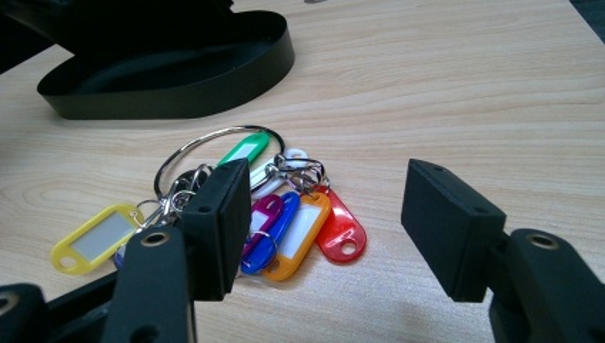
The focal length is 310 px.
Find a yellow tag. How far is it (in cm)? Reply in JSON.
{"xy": [89, 246], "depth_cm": 15.6}
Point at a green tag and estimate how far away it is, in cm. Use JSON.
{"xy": [253, 145], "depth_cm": 20.7}
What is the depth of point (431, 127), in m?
0.188
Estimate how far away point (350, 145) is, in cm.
19.4
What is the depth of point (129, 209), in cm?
15.8
